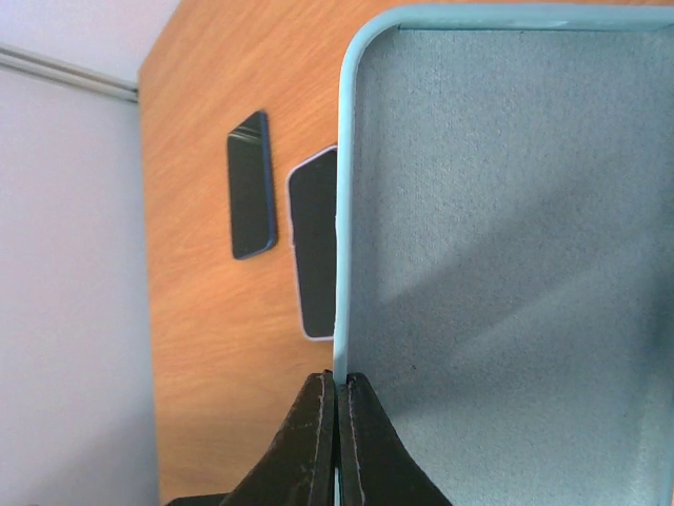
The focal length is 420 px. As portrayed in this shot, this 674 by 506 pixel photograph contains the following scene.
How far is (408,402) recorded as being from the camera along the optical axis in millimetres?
97

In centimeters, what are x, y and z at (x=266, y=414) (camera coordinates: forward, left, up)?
(39.8, 6.5, -15.9)

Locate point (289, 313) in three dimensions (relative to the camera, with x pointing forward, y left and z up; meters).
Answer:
(0.381, 0.041, -0.058)

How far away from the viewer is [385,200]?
0.295 ft

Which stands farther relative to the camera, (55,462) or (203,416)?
(55,462)

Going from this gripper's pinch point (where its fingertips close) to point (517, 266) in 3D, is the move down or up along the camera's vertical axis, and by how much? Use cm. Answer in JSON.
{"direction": "up", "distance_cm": 3.0}

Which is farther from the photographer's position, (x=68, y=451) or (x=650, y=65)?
(x=68, y=451)

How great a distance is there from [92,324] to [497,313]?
27.27 inches

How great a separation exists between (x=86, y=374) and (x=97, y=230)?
23.1 centimetres

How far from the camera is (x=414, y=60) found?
85mm

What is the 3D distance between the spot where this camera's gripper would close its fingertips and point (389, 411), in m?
0.013

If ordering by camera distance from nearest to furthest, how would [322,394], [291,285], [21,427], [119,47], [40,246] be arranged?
[322,394], [291,285], [21,427], [40,246], [119,47]

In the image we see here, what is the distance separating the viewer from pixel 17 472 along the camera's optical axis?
53.4 cm

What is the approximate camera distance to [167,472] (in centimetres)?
56.0

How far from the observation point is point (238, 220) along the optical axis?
1.433 feet

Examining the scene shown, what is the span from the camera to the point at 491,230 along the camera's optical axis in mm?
90

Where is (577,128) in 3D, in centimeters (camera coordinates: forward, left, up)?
(8.7, -5.2, 2.6)

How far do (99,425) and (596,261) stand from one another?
27.79 inches

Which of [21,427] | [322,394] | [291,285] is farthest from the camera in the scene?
[21,427]

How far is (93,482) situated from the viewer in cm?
58.5

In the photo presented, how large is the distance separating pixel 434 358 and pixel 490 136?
0.051m

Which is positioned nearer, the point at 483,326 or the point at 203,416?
the point at 483,326

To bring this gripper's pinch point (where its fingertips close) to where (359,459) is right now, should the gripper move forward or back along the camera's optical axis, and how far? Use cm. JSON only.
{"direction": "back", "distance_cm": 3.7}

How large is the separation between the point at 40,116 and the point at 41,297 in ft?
0.985

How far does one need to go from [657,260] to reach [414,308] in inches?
2.19

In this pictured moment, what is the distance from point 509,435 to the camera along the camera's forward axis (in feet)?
0.324

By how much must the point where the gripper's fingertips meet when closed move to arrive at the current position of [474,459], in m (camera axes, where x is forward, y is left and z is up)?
(0.004, -0.033, -0.017)
